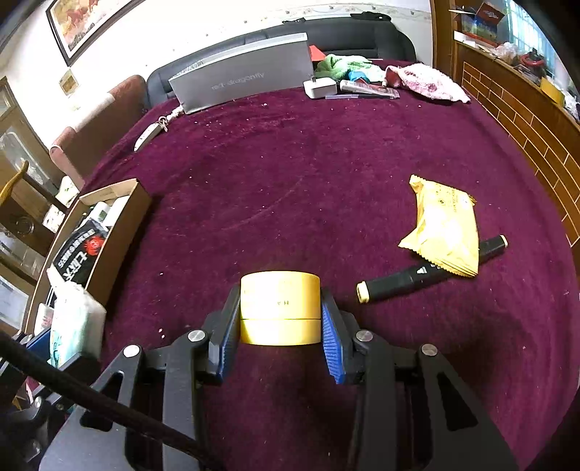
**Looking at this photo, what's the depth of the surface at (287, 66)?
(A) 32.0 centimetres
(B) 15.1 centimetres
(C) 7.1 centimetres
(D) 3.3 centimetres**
A

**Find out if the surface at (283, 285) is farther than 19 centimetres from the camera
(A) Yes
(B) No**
B

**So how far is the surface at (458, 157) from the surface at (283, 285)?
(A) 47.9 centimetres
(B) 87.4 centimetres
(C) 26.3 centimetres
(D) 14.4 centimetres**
C

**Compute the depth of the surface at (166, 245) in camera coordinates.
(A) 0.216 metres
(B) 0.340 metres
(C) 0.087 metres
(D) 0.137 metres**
A

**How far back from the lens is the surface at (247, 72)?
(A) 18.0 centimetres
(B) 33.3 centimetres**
B

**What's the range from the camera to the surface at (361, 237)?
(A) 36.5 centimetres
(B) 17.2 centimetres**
B

